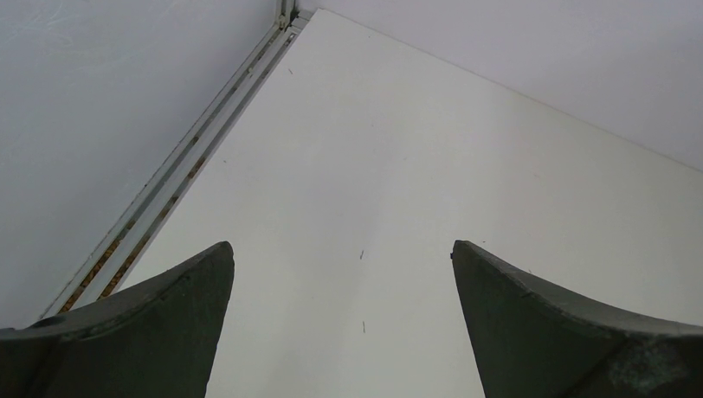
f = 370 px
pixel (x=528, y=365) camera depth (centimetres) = 8.8
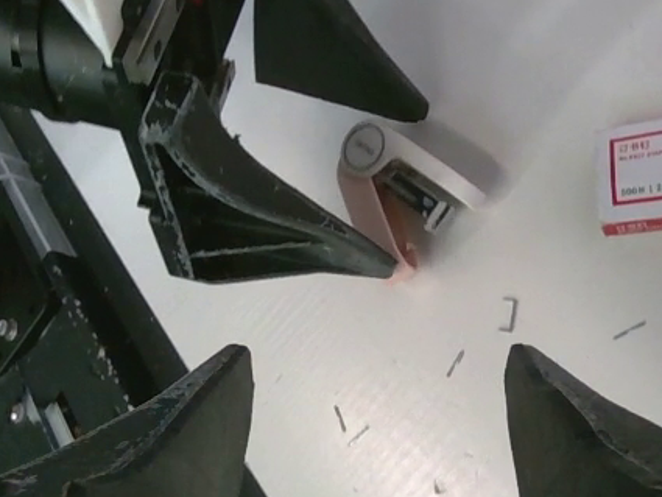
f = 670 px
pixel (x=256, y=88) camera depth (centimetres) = 37.9
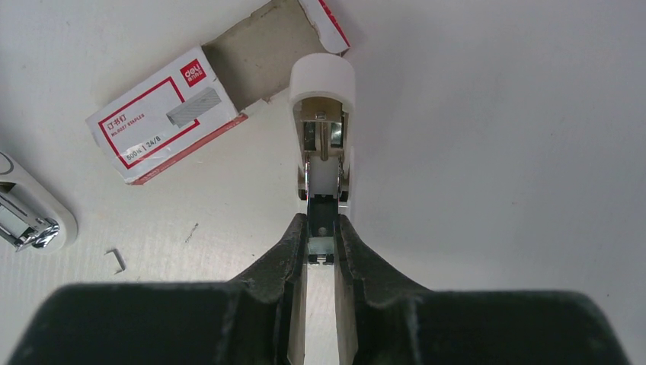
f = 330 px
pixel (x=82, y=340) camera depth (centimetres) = 3.1
